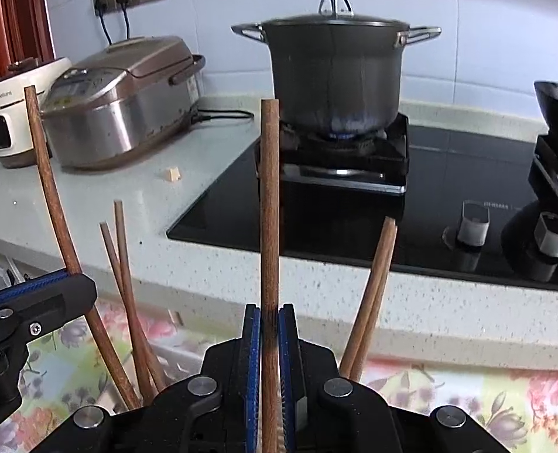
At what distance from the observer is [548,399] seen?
280 mm

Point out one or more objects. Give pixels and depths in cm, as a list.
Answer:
- chopstick (271, 204): 11.9 cm

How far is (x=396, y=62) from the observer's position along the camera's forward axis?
42.9 centimetres

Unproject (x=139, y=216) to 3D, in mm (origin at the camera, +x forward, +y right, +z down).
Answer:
(470, -190, -14)

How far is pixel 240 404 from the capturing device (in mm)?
77

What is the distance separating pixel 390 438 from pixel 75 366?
43.0cm

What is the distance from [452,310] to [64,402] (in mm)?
423

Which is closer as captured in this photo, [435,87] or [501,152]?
[501,152]

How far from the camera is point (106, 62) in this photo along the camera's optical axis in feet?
1.798

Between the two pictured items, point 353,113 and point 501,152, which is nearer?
point 353,113

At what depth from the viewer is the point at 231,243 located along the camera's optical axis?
397 millimetres

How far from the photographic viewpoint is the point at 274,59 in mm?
459

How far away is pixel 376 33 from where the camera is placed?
0.377 m

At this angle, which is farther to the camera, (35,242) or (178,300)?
(35,242)

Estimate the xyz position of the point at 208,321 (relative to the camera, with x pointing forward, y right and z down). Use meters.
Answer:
(0.390, -0.078, 0.107)

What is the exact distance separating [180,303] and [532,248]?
0.402 m

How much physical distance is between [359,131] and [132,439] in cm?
45.3

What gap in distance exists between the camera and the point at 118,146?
581mm
